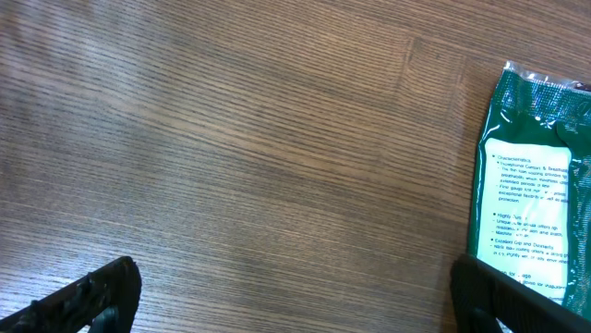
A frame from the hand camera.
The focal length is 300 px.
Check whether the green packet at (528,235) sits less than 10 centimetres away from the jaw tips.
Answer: no
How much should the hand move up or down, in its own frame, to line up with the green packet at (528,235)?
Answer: 4.2 centimetres down
